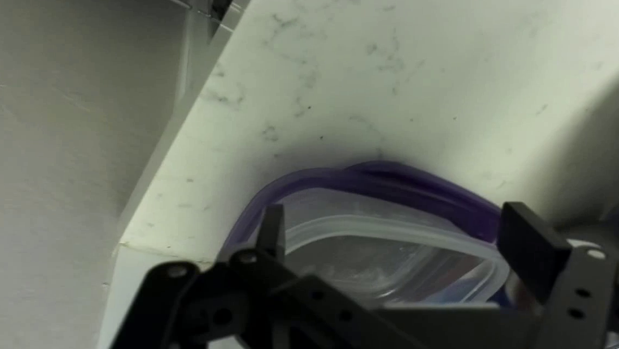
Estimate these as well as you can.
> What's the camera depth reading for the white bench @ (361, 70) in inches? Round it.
9 inches from the camera.
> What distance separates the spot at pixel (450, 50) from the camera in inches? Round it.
I'd estimate 9 inches.
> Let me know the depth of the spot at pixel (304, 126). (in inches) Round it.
That's 10 inches.
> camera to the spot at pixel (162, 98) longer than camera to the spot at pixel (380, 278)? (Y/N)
Y
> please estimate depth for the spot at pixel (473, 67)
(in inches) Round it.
Looks like 10 inches.
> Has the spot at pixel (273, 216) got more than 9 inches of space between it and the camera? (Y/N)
N
